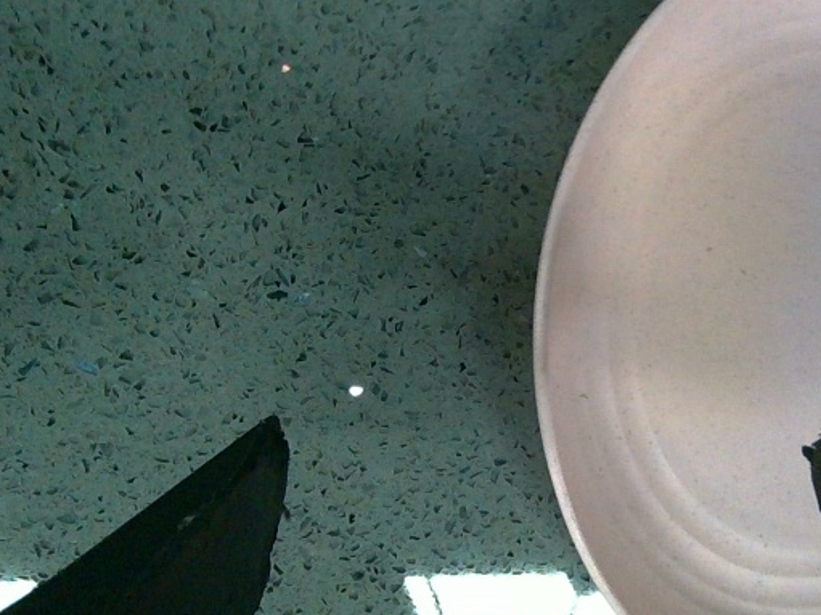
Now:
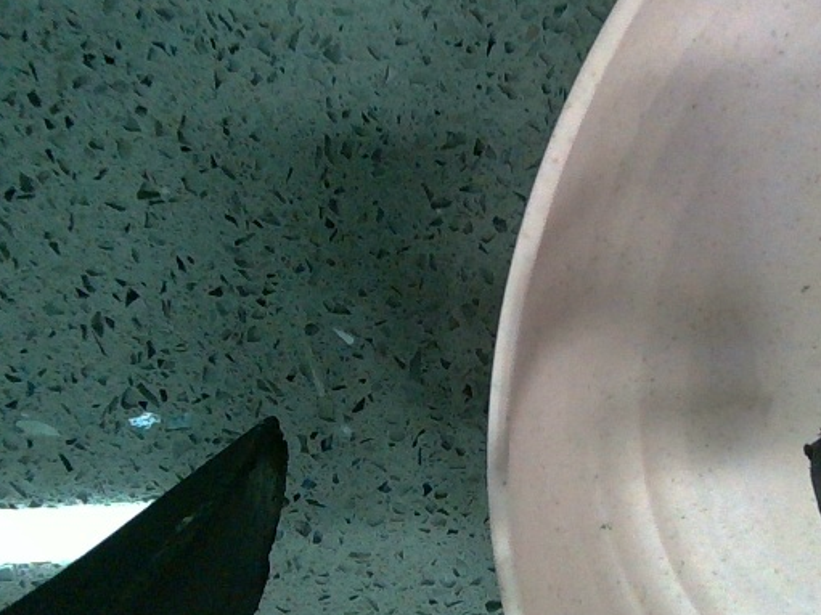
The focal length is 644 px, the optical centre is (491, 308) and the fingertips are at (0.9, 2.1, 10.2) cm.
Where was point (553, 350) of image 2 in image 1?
[563, 263]
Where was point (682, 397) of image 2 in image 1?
[634, 313]
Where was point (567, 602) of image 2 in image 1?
[566, 447]
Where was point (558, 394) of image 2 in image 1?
[564, 304]
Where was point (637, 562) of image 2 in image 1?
[602, 425]
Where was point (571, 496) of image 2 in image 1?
[564, 373]
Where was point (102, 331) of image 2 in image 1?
[258, 228]
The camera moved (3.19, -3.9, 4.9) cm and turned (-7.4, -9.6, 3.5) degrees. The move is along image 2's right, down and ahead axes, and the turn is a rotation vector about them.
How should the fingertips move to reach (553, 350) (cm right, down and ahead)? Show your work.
Same point in image 1: (563, 263)
Lens distortion: small
Corrected for the turn = (563, 263) rotated by (7.4, 9.6, -3.5) degrees = (672, 167)
Shift in y = 167 - 350 = -183 px
Pixels from centre = 167 - 308 = -141 px
Depth = (focal length * move down - pixels from centre * move ahead) / shift = (644 * (-3.9) - (-141) * 4.9) / (-183) = (-2511.6 - (-690.9)) / (-183) = -1820.7 / (-183) = 9.9 cm
Right of the camera = (x - centre x) * depth / focal length = (553 - 491) * 9.9 / 644 = 1.0 cm
Down from the camera = (y - centre y) * depth / focal length = (350 - 308) * 9.9 / 644 = 0.6 cm
Offset = (right, down, depth) - fingertips = (1.0, 0.6, 9.9) - (0.9, 2.1, 10.2) = (0.1, -1.5, -0.3) cm
Between the fingers? maybe
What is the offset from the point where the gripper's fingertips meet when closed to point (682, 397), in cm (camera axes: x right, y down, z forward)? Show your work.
Same point in image 1: (634, 313)
Lens distortion: small
Corrected for the turn = (634, 313) rotated by (7.4, 9.6, -3.5) degrees = (752, 215)
Shift in y = 215 - 397 = -182 px
Pixels from centre = 215 - 308 = -93 px
Depth = (focal length * move down - pixels from centre * move ahead) / shift = (644 * (-3.9) - (-93) * 4.9) / (-182) = (-2511.6 - (-455.7)) / (-182) = -2055.9 / (-182) = 11.3 cm
Right of the camera = (x - centre x) * depth / focal length = (682 - 491) * 11.3 / 644 = 3.4 cm
Down from the camera = (y - centre y) * depth / focal length = (397 - 308) * 11.3 / 644 = 1.6 cm
Offset = (right, down, depth) - fingertips = (3.4, 1.6, 11.3) - (0.9, 2.1, 10.2) = (2.5, -0.5, 1.1) cm
Between the fingers? maybe
